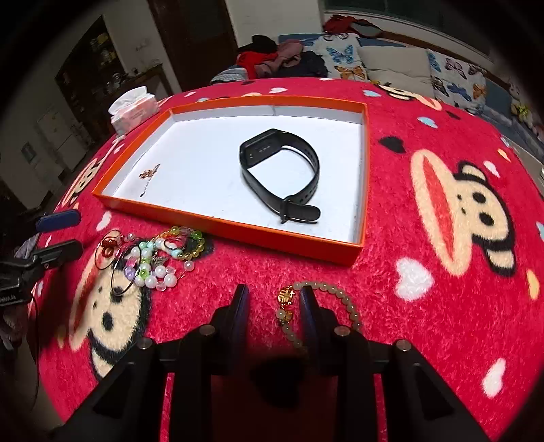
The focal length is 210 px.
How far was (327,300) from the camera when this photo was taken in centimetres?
12.3

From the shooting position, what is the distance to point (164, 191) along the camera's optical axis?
0.200m

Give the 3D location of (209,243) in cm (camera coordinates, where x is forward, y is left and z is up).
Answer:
(15.9, 5.0, -0.6)

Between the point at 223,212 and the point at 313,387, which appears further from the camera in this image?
the point at 223,212

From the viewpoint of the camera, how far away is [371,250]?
5.32 inches

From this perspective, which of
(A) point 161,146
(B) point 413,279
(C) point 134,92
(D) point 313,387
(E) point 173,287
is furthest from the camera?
(C) point 134,92

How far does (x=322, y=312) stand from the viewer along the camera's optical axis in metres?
0.098

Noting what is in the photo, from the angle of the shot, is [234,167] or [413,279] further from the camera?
[234,167]

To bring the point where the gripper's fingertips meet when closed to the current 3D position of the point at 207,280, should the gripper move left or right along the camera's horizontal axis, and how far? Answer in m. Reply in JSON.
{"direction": "left", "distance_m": 0.047}

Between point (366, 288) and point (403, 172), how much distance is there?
12.4cm

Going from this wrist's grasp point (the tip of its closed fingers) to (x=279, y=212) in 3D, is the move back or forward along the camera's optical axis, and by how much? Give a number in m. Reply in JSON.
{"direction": "forward", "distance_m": 0.028}

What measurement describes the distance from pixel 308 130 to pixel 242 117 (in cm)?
10.1

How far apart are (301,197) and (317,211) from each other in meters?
0.018

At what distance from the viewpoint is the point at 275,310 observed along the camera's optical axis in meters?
0.125

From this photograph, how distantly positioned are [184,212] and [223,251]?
0.135 feet

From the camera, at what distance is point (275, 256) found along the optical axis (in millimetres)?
145

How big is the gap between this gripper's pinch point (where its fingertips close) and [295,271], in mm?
20

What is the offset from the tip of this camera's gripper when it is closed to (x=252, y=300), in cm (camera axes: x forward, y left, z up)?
(0.1, 1.4, -0.6)

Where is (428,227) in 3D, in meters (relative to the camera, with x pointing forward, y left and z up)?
(0.134, -0.124, 0.006)

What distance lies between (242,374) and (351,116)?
27.1 centimetres

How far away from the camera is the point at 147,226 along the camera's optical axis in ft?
0.587

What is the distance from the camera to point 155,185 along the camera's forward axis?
0.686ft

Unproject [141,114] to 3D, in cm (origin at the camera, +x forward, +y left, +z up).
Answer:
(35.9, 31.0, 28.6)

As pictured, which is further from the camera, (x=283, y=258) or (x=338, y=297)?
(x=283, y=258)

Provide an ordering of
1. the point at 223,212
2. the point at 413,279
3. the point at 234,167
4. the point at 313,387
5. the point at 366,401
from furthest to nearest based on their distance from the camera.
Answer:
the point at 234,167 > the point at 223,212 > the point at 413,279 > the point at 313,387 > the point at 366,401

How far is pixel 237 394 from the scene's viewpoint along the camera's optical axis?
3.76 inches

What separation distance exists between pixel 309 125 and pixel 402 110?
161 millimetres
